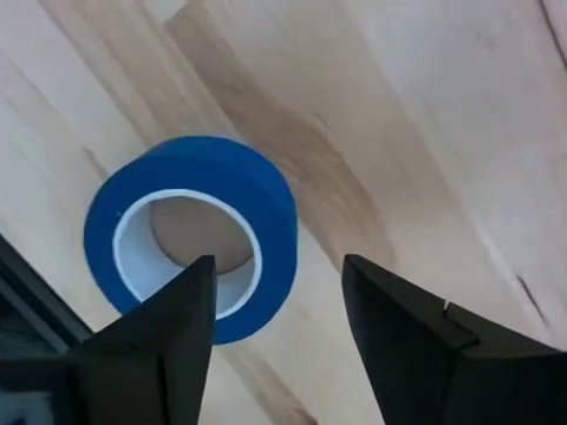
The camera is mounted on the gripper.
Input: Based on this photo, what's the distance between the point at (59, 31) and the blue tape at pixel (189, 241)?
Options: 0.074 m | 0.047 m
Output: 0.074 m
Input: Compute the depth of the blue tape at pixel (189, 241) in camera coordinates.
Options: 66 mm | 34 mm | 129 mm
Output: 129 mm
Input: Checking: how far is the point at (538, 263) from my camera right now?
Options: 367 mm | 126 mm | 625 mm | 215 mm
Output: 126 mm
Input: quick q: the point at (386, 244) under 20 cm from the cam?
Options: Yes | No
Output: Yes
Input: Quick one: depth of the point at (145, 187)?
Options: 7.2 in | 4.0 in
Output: 4.0 in
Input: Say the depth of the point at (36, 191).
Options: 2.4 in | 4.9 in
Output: 4.9 in
